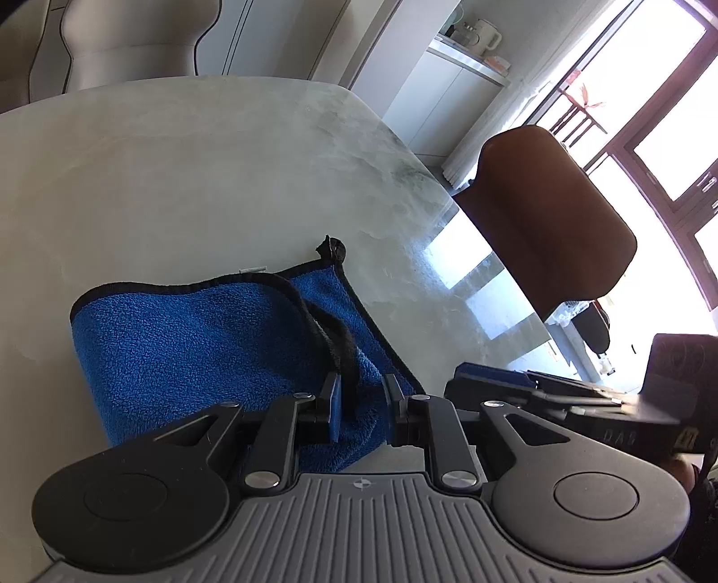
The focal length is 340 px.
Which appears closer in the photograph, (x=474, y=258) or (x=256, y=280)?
(x=256, y=280)

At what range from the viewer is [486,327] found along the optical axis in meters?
0.342

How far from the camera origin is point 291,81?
1.516 feet

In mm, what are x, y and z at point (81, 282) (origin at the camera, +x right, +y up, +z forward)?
(-198, 13, 178)

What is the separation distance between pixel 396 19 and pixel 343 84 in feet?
1.093

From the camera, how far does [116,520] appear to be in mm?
39

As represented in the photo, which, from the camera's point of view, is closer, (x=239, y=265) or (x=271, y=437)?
(x=271, y=437)

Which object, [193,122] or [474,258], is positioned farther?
[474,258]

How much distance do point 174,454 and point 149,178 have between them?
28.0cm

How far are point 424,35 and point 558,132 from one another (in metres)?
1.275

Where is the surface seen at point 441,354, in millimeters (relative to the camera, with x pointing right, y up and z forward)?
(74, -48, 295)

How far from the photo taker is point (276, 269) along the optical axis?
263 mm

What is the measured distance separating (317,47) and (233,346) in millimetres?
1358

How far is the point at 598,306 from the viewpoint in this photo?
6.152 ft

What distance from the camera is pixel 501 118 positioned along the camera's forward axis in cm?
171.3

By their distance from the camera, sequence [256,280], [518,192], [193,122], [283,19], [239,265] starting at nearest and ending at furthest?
[256,280]
[239,265]
[193,122]
[518,192]
[283,19]

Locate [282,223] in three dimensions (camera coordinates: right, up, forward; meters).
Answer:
(-0.069, 0.070, 0.291)

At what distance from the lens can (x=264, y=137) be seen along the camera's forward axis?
0.349 m

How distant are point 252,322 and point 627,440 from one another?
22.6cm

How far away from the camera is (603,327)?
177.6cm

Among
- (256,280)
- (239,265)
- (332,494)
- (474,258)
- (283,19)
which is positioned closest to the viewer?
(332,494)

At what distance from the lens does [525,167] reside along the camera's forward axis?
689 millimetres

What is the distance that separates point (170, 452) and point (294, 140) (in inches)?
15.15
